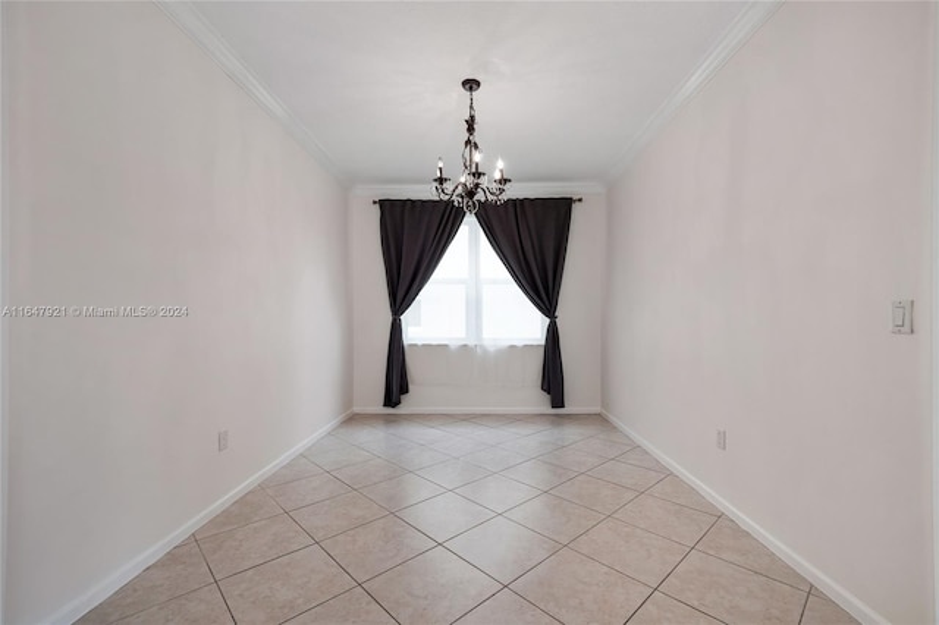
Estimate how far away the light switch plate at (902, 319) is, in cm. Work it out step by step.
Edges: (902, 300), (902, 334)
True size ~ 11.4 cm
Size in pixels = 334 - 300 = 34 px
Focal length ~ 420 px
Depth = focal length * true size / size in pixels = 420 * 11.4 / 34 = 140.8 cm
